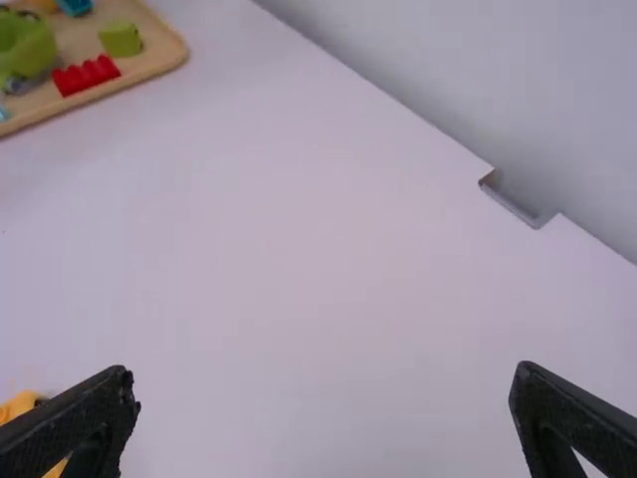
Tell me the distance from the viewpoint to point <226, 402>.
Around 24.4cm.

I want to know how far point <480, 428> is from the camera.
Around 23.5cm.

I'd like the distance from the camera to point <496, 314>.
Around 27.7cm.

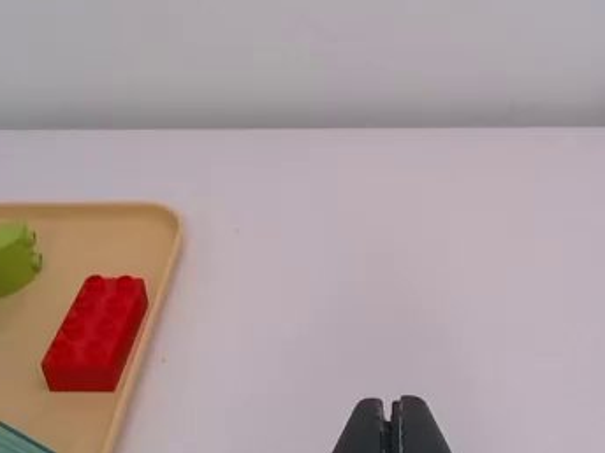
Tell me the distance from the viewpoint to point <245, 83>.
Around 57.8cm.

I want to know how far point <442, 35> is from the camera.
Around 54.2cm.

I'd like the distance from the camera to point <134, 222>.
Around 46.4cm.

